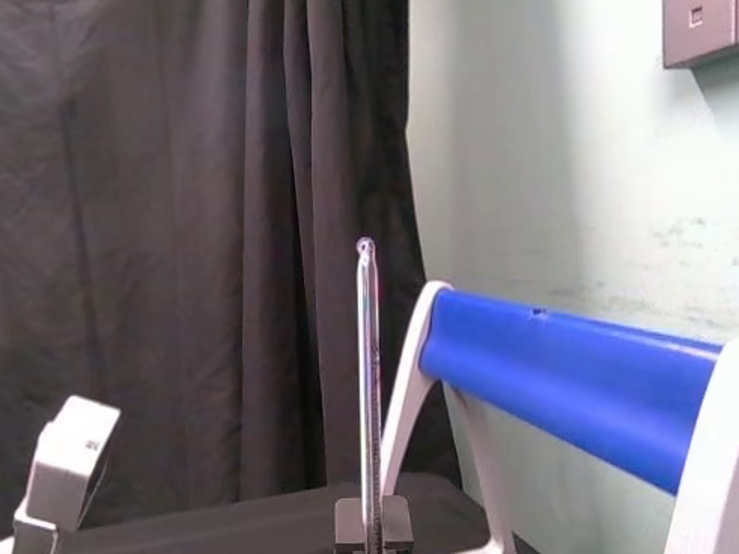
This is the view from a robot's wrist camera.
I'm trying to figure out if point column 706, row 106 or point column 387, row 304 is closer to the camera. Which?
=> point column 706, row 106
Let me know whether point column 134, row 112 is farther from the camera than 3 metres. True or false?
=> False.
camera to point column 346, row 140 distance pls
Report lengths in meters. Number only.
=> 0.922
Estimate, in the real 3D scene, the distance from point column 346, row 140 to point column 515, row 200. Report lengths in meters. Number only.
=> 0.316
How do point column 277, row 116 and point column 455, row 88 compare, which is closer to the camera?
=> point column 277, row 116
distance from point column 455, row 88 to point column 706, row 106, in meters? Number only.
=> 0.573
